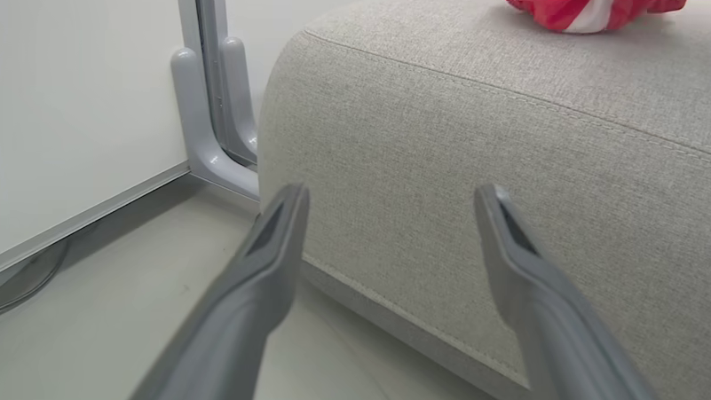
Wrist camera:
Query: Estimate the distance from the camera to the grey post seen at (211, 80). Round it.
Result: Roughly 65 centimetres from the viewpoint.
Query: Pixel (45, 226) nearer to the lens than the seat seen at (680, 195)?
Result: no
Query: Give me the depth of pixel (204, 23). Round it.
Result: Roughly 61 centimetres.
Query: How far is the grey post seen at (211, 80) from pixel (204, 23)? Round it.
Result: Just about 8 centimetres.
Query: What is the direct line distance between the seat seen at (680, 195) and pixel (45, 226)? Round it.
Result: My estimate is 63 centimetres.
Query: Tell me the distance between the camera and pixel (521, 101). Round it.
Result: Pixel (521, 101) sits about 27 centimetres away.
